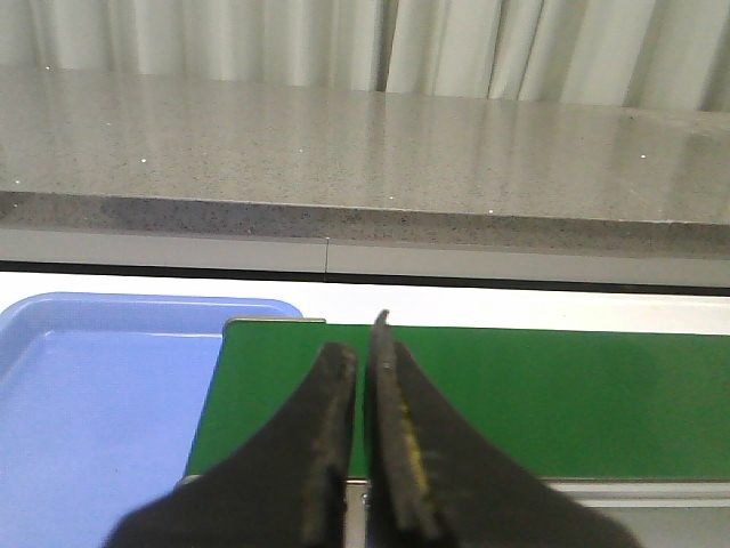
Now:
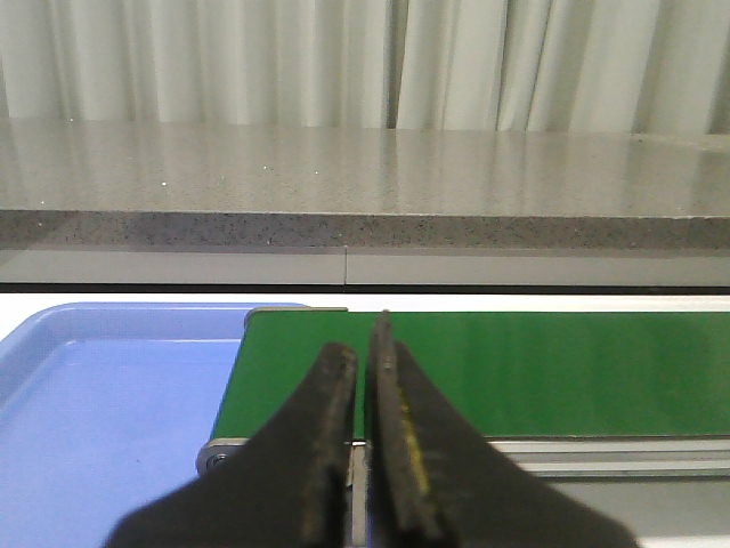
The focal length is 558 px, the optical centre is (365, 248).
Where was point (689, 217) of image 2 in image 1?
[668, 222]
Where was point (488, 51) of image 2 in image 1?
[484, 17]
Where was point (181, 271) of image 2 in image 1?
[161, 255]
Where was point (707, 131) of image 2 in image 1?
[699, 108]
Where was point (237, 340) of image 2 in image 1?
[217, 340]
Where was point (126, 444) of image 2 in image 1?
[104, 451]
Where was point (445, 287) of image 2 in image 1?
[425, 279]
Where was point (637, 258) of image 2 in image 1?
[614, 259]
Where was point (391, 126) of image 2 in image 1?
[381, 87]
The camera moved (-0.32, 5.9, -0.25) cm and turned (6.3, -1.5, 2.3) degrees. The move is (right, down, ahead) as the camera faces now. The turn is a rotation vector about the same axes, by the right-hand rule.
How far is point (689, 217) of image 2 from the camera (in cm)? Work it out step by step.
In image 1: (668, 222)
Lens distortion: small
With the camera's turn undone = (668, 222) rotated by (-6.3, 1.5, -2.3) degrees = (687, 271)
Parallax in y = 271 - 217 = 54 px
Pixels from centre = 271 - 248 = 23 px
Depth = (focal length * move down - pixels from centre * move ahead) / parallax = (558 * 5.9 - 23 * (-0.25)) / 54 = (3292.2 - (-5.75)) / 54 = 3297.95 / 54 = 61.1 cm
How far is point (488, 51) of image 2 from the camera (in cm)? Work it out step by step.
In image 1: (484, 17)
Lens distortion: small
With the camera's turn undone = (484, 17) rotated by (-6.3, 1.5, -2.3) degrees = (487, 80)
Parallax in y = 80 - 51 = 29 px
Pixels from centre = 80 - 248 = -168 px
Depth = (focal length * move down - pixels from centre * move ahead) / parallax = (558 * 5.9 - (-168) * (-0.25)) / 29 = (3292.2 - 42) / 29 = 3250.2 / 29 = 112.1 cm
